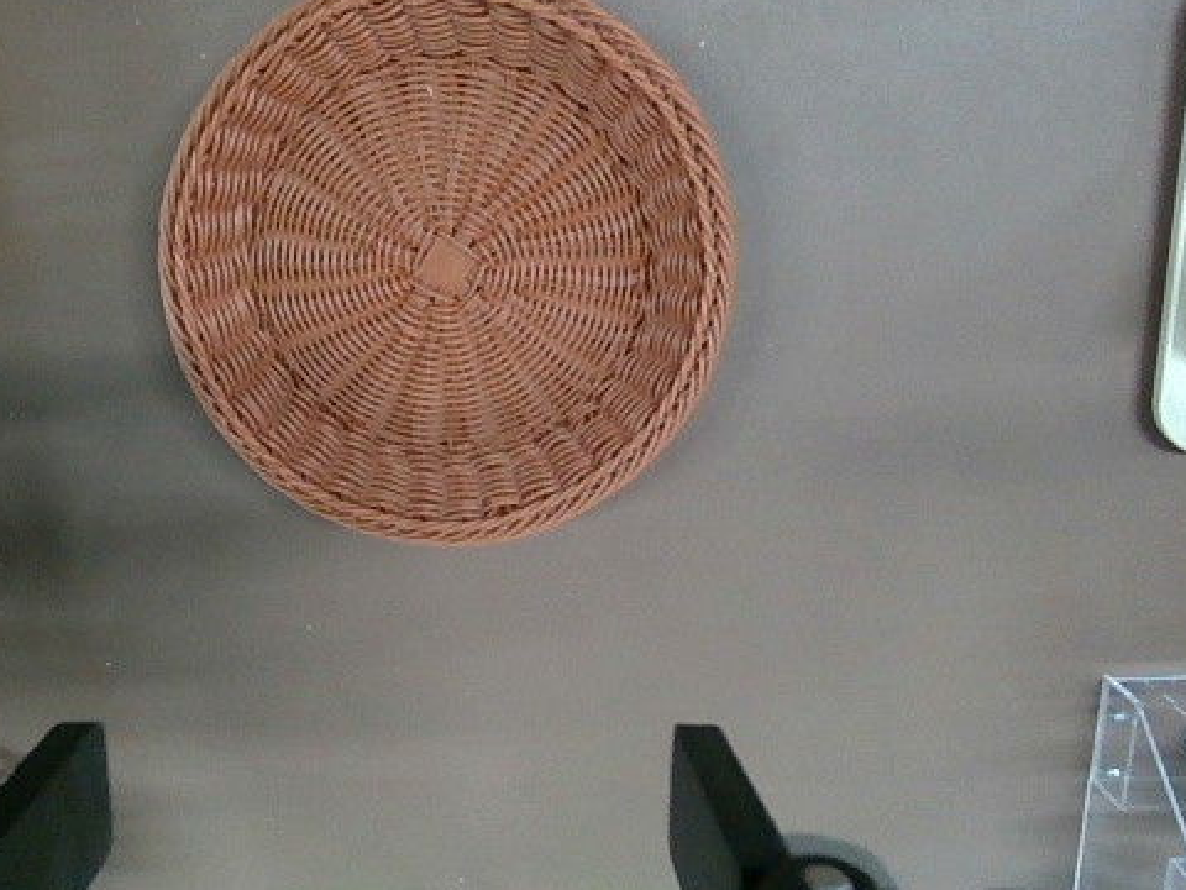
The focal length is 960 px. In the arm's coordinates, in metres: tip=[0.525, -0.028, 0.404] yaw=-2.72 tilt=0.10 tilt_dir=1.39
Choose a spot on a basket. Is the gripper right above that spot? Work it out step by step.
Basket: pixel (448, 253)
Spot straight below the gripper: (480, 357)
Offset right in the picture ≈ -0.016 m
Offset up in the picture ≈ 0.059 m
Picture right, in the arm's axes = (cos(yaw), sin(yaw)) = (cos(-2.72), sin(-2.72)) = (-0.912, -0.409)
Picture up, in the arm's axes = (-sin(yaw), cos(yaw)) = (0.409, -0.912)
Move = offset right · picture right + offset up · picture up = -0.016 · (-0.912, -0.409) + 0.059 · (0.409, -0.912) = (0.039, -0.047) m
Goal = tip + move = (0.525, -0.028) + (0.039, -0.047) = (0.564, -0.075) m
Distance to move = √(0.039² + (-0.047)²) = 0.061 m
Lined up (within 0.02 m)? 0.061 ≥ 0.02, so no
